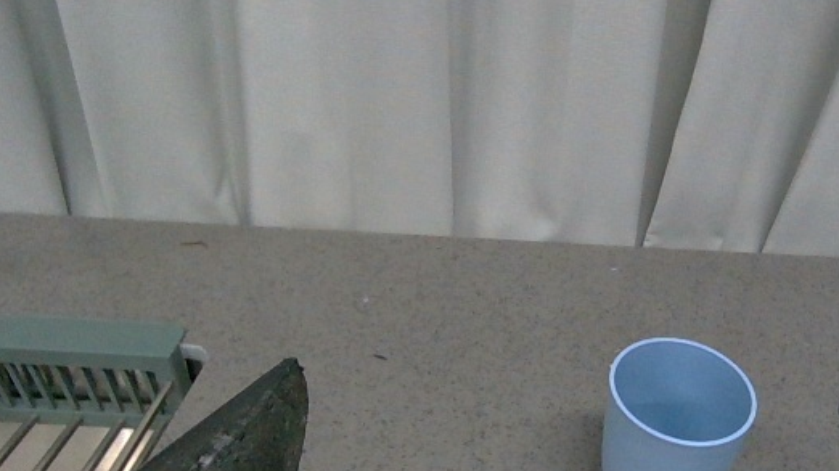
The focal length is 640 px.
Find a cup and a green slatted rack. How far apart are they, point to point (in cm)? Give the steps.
Cup: pixel (672, 457), depth ≈ 32.1 cm
Green slatted rack: pixel (77, 370), depth ≈ 48.7 cm
Difference in the image plane ≈ 41.3 cm
Depth difference = 48.7 - 32.1 = 16.6 cm
Total distance = √(difference in the image plane² + depth difference²) = √(41.3² + 16.6²) = 44.5 cm
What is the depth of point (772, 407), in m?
0.489
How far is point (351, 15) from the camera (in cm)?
53.6
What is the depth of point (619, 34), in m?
0.540
